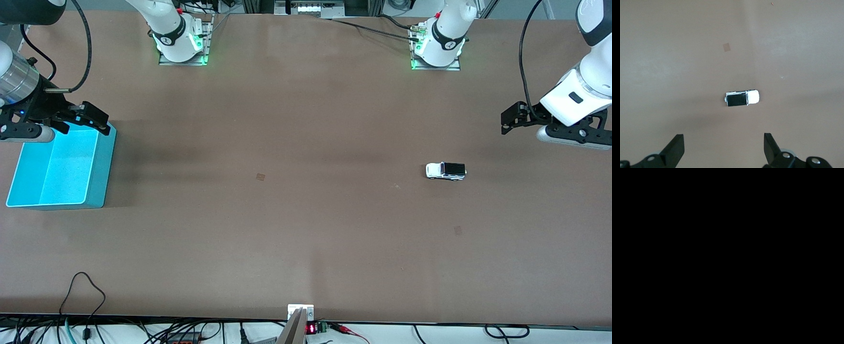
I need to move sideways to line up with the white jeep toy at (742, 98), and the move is 4 cm to the right.
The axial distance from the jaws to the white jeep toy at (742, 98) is 34 cm.
